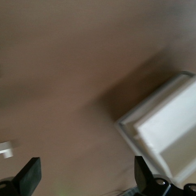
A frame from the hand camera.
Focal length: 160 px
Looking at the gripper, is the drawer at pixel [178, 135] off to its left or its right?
right

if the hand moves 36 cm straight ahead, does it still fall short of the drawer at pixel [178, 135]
no

